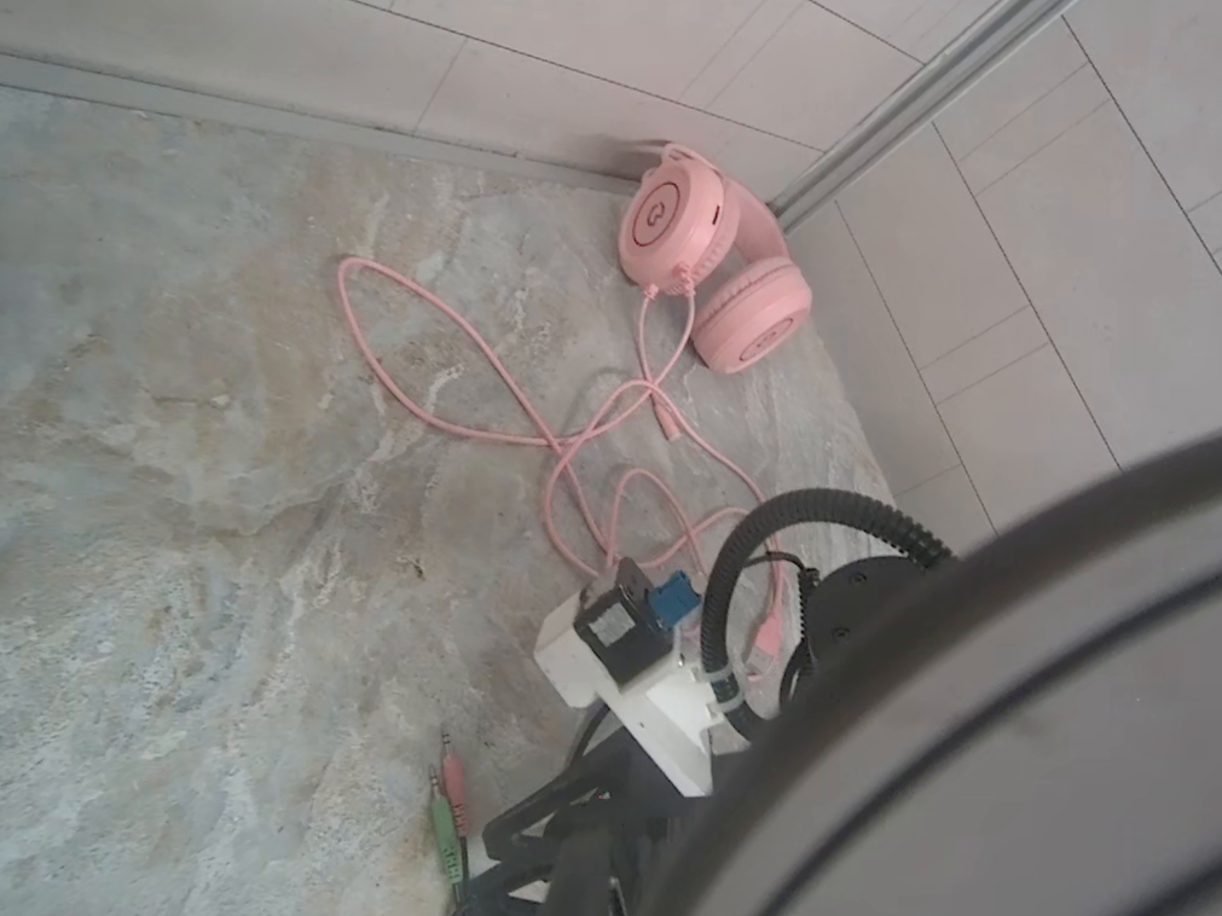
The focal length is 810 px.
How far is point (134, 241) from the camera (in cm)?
41.5
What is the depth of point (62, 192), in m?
0.40
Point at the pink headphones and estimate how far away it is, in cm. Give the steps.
Position in the image: (690, 215)
Edge pixels: (642, 179), (783, 338)
Span in pixels = sqrt((783 - 642)**2 + (338 - 179)**2) = 213 px
Real span ~ 16.5 cm
Distance = focal length * real span / span in pixels = 810 * 16.5 / 213 = 62.7 cm
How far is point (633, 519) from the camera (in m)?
0.55
